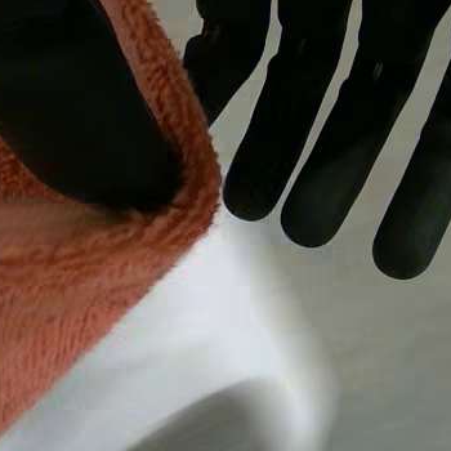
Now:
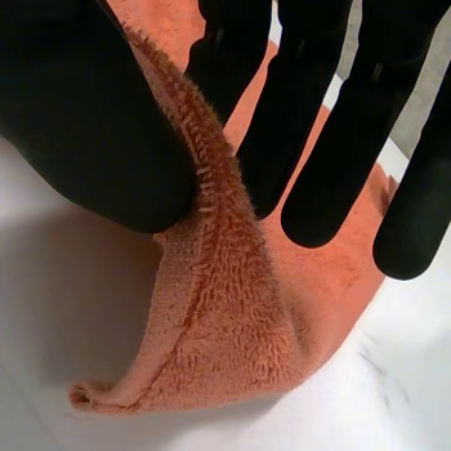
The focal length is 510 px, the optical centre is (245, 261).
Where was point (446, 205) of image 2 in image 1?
on the gripper
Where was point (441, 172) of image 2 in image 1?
on the gripper
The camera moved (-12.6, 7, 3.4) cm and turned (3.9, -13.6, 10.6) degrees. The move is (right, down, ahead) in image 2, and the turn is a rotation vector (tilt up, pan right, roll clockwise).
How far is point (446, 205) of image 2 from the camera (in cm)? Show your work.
In image 1: it moves with the camera, so can't triangulate
Depth ≈ 11.5 cm
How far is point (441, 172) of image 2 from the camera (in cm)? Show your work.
In image 1: it moves with the camera, so can't triangulate
Depth ≈ 11.4 cm
